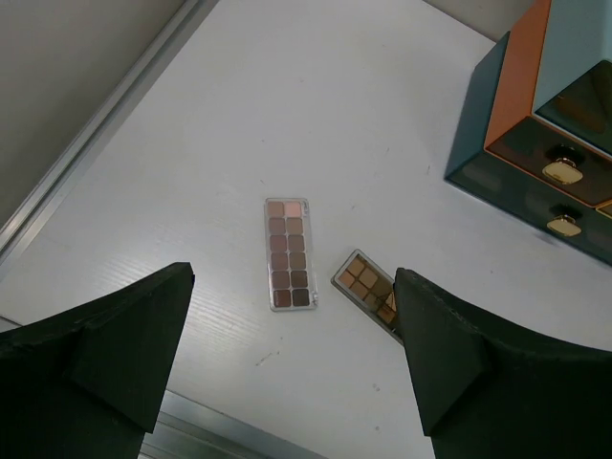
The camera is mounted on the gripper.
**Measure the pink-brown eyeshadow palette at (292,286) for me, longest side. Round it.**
0.13 m

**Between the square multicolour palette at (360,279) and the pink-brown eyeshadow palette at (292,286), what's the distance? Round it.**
0.08 m

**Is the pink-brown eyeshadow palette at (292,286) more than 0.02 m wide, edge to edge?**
Yes

